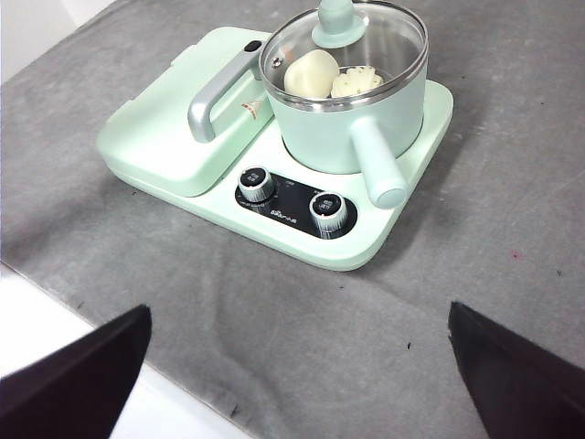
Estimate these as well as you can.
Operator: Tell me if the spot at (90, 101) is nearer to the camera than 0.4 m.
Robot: no
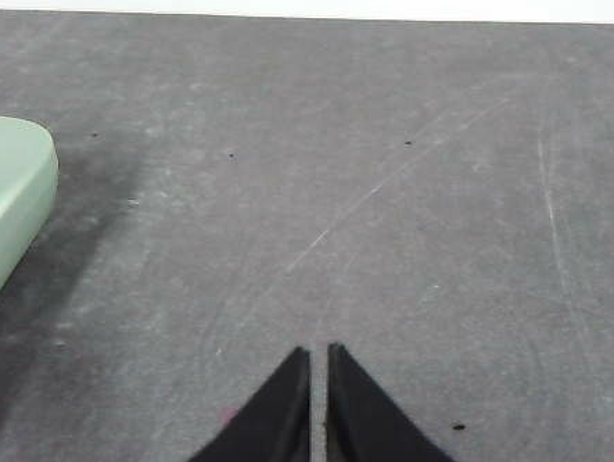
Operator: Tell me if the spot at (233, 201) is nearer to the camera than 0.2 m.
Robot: no
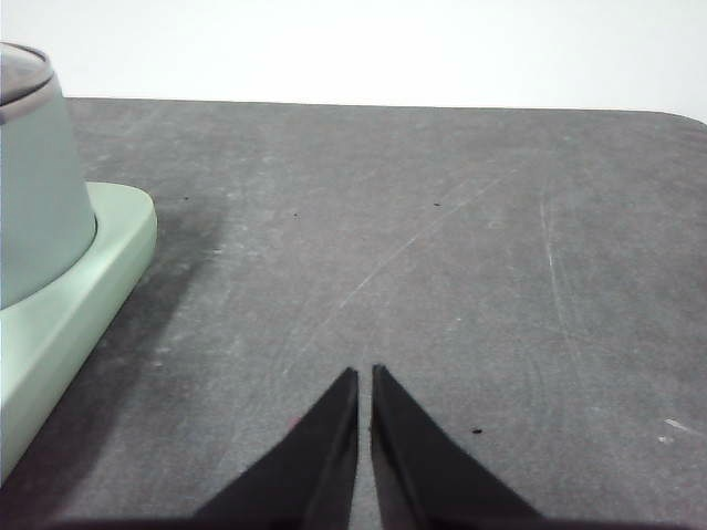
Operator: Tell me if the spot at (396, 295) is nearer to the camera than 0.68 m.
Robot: yes
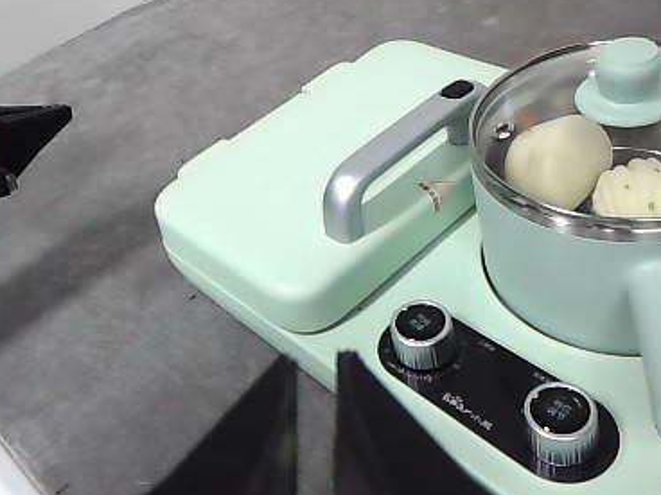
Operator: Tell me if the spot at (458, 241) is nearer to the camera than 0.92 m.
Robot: yes
